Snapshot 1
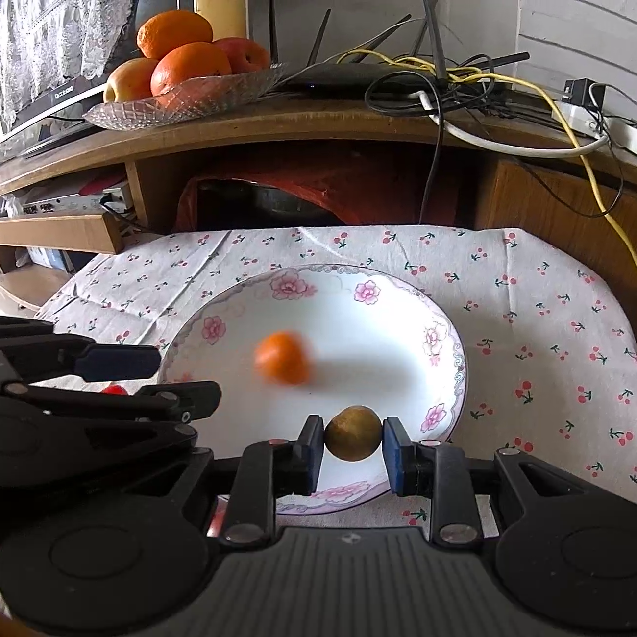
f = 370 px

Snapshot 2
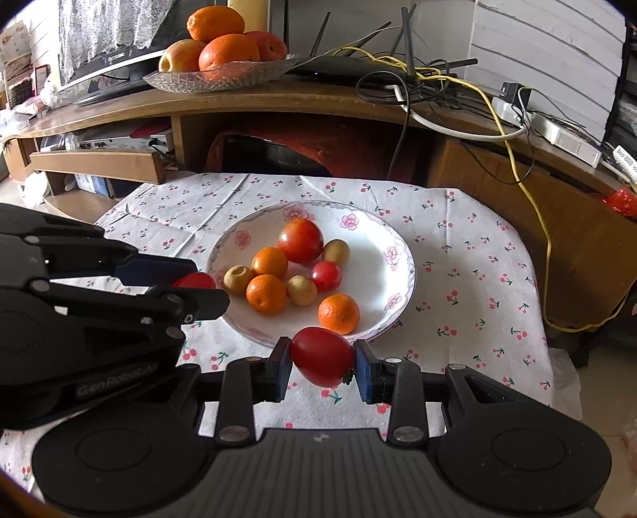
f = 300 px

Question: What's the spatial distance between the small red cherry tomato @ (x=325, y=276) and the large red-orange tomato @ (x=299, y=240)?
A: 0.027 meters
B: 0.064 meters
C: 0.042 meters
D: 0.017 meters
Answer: C

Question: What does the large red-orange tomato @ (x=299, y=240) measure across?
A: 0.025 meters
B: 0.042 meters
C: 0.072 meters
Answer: B

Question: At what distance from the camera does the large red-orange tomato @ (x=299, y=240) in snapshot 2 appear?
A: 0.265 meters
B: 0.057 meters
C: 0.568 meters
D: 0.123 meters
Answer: A

